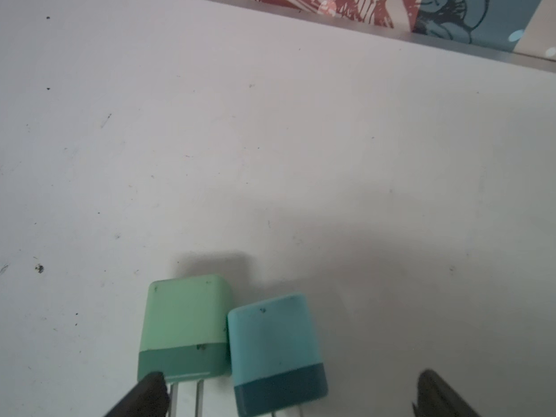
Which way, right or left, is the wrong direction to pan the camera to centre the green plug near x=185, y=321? right
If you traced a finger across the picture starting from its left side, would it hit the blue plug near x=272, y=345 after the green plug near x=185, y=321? yes
